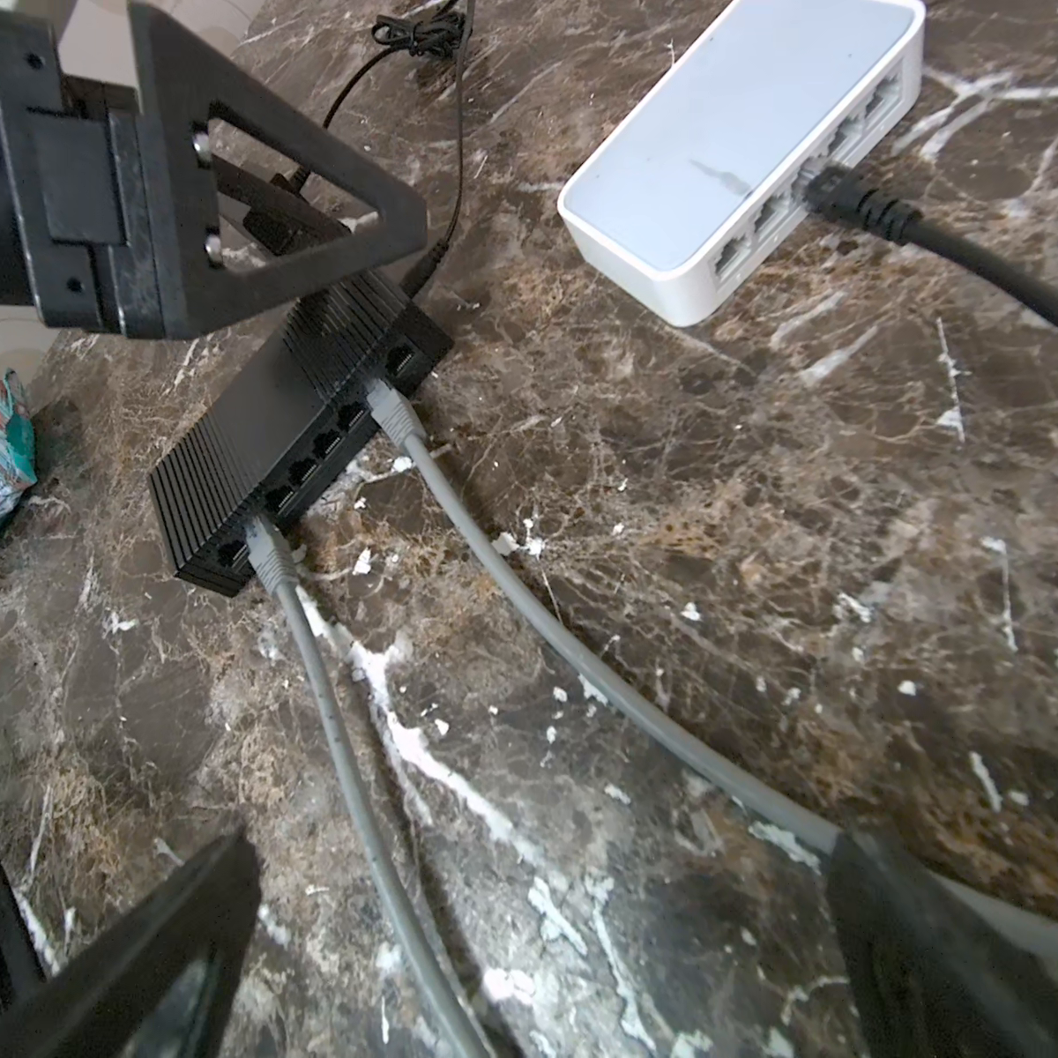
Q1. What is the camera-relative position of the black plug, in m, with the axes x right, y up, z backward?
A1. (0.084, 0.082, -0.165)

Q2. Where would the black switch be in the camera's coordinate system (x right, y up, z backward)? Give x, y, z in m.
A2. (-0.098, 0.034, -0.234)

